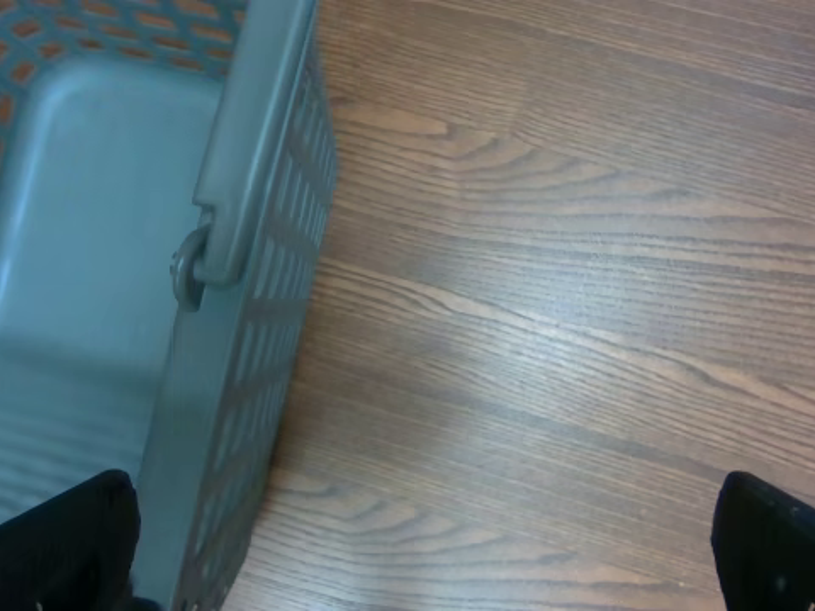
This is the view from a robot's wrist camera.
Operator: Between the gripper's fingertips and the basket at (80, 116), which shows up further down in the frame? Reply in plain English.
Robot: In the frame, the gripper's fingertips appear further down.
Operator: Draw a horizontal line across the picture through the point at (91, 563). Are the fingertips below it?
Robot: No.
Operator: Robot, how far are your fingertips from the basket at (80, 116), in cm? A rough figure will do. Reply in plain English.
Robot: The separation between the fingertips and the basket measures 45 centimeters.
